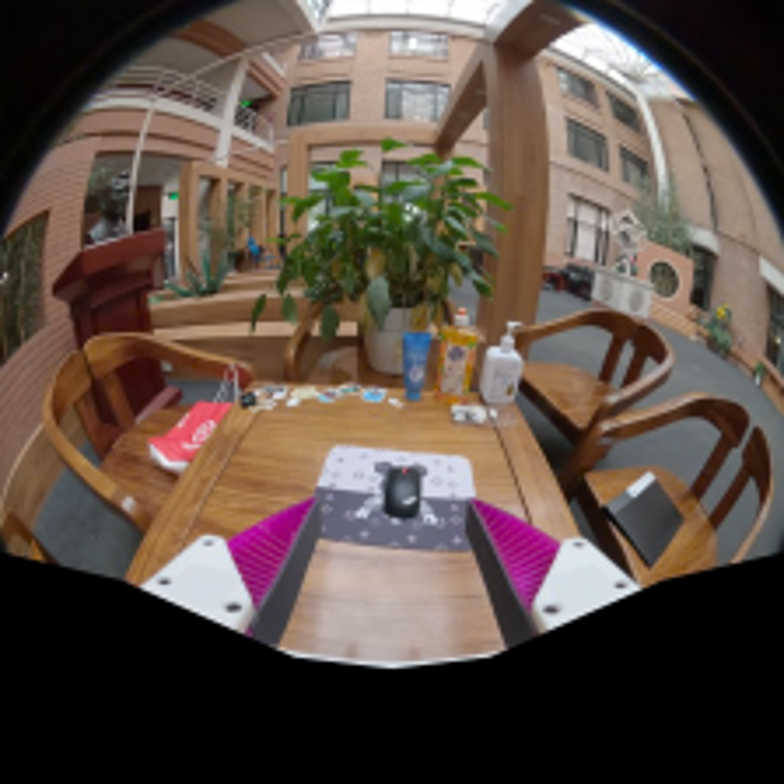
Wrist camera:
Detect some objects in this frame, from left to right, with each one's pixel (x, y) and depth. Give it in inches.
1. red paper bag: [180, 446]; 27.0 in
2. wooden chair: [355, 369]; 49.7 in
3. green potted plant: [397, 250]; 41.2 in
4. black computer mouse: [400, 484]; 18.0 in
5. blue tube: [414, 344]; 26.1 in
6. orange bottle: [456, 362]; 26.2 in
7. white pump bottle: [502, 365]; 26.2 in
8. wooden chair: [575, 400]; 42.5 in

